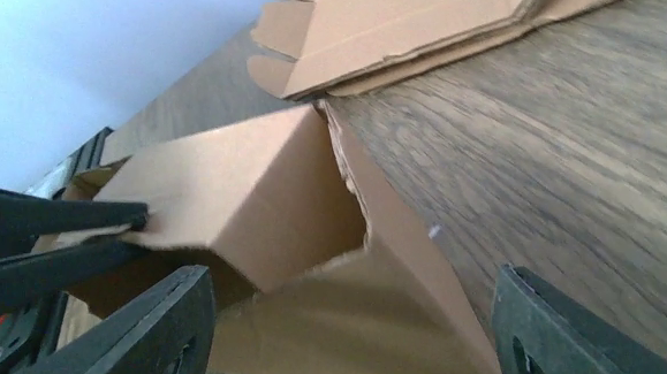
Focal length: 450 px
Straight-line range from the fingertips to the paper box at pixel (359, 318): 2.2 centimetres.
